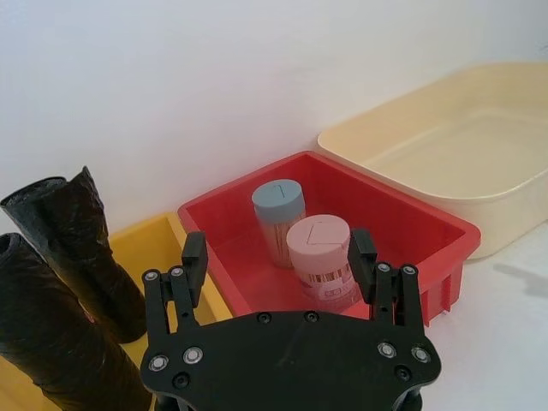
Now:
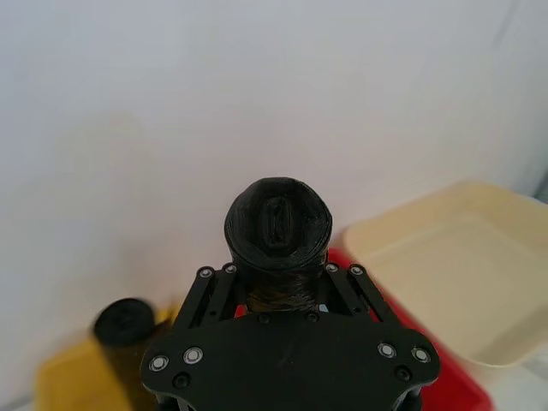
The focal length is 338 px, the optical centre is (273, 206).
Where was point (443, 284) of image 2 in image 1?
[408, 183]
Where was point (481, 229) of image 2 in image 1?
[453, 128]
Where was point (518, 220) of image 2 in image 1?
[492, 109]
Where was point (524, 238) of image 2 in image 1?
[501, 124]
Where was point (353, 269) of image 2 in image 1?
on the gripper
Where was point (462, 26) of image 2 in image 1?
out of view
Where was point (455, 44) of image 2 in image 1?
out of view
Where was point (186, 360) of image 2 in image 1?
on the gripper
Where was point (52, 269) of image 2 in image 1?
out of view
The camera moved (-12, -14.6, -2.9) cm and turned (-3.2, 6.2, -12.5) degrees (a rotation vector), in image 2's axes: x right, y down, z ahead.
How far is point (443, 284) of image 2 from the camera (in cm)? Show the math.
Match in image 1: (408, 183)
Lens distortion: small
Corrected for the turn = (408, 183) rotated by (3.2, -6.2, 12.5) degrees = (371, 190)
Disparity in y = 190 − 284 = -94 px
Pixels from centre = 190 − 206 = -16 px
Depth = (focal length × move down − pixels from centre × move ahead) ÷ disparity = (338 × (-14.6) − (-16) × (-2.9)) ÷ (-94) = (-4934.8 − 46.4) ÷ (-94) = -4981.2 ÷ (-94) = 53.0 cm
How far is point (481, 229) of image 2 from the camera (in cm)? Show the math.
Match in image 1: (453, 128)
Lens distortion: small
Corrected for the turn = (453, 128) rotated by (3.2, -6.2, 12.5) degrees = (424, 148)
Disparity in y = 148 − 229 = -81 px
Pixels from centre = 148 − 206 = -58 px
Depth = (focal length × move down − pixels from centre × move ahead) ÷ disparity = (338 × (-14.6) − (-58) × (-2.9)) ÷ (-81) = (-4934.8 − 168.2) ÷ (-81) = -5103 ÷ (-81) = 63.0 cm
